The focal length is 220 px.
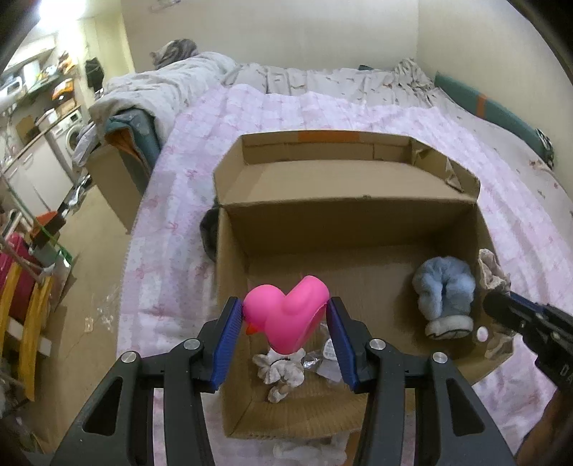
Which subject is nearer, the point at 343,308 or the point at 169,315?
the point at 343,308

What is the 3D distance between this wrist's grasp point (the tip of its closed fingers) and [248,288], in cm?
13.0

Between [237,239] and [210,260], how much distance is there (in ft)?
0.34

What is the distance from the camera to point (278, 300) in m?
0.11

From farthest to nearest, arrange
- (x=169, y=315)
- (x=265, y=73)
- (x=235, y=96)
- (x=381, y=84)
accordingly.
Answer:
(x=381, y=84), (x=265, y=73), (x=235, y=96), (x=169, y=315)

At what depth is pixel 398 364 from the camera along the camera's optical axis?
0.199 feet

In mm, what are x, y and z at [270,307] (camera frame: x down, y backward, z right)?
(31, -105, -7)

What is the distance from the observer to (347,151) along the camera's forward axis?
0.33 m

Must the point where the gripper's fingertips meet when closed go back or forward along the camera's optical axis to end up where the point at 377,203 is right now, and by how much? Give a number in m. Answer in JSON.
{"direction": "forward", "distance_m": 0.054}

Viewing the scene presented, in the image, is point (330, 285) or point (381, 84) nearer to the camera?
point (330, 285)

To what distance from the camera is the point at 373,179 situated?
22.3 cm

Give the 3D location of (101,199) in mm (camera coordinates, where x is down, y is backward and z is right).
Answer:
(-374, -1348, -1526)

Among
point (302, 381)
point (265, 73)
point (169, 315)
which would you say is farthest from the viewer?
point (265, 73)

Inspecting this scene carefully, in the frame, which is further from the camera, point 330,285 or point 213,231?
point 213,231

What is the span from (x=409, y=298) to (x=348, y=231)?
4.74 inches

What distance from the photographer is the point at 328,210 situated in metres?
0.19

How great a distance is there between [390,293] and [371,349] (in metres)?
0.20

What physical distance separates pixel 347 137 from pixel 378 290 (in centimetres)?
23.6

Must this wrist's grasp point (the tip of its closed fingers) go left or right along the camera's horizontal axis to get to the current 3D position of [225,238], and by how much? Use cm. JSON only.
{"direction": "left", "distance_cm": 4.7}

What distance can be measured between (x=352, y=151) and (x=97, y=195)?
207.7 centimetres

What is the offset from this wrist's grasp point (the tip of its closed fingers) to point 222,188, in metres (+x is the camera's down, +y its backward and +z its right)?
(-0.086, -0.063, -0.056)

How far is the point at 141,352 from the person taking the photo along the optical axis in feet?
0.71

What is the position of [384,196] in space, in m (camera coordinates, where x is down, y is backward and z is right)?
(-0.042, -0.180, 0.090)

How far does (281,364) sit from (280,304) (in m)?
0.13

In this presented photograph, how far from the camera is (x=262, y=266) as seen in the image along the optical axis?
264 mm

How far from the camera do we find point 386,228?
22.7cm

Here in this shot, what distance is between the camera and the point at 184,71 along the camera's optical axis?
0.53 m
